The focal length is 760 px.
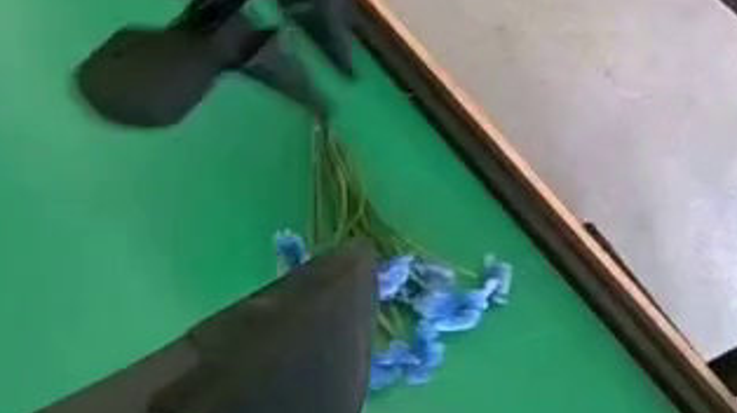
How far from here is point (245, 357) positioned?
2.97 inches

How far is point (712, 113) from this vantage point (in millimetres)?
1572

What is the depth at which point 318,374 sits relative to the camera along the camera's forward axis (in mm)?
85

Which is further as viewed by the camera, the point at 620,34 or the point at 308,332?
the point at 620,34

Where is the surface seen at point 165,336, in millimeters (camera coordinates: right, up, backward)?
(-114, -74, -472)

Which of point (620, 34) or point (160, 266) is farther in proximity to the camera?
point (620, 34)

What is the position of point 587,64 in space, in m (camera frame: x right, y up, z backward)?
(0.478, 0.310, -1.606)

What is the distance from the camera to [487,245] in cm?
50.3

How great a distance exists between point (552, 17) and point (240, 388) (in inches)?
66.80

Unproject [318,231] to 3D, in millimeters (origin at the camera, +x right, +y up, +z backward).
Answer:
(-30, -15, -498)

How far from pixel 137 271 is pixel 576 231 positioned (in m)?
0.27

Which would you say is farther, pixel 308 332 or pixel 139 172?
pixel 139 172

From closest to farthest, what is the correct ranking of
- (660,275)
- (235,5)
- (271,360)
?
(271,360) < (235,5) < (660,275)

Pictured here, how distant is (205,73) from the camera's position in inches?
13.89

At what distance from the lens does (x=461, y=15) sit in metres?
1.64

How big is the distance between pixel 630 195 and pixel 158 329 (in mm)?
1194

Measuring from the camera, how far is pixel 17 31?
1.821ft

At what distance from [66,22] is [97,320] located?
219 mm

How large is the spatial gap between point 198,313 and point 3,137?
0.564 ft

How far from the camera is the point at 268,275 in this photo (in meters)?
0.49

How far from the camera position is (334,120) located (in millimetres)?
538

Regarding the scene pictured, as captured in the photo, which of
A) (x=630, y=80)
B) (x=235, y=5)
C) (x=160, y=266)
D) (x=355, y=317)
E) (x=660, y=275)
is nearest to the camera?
(x=355, y=317)

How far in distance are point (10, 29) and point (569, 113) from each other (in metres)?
1.19
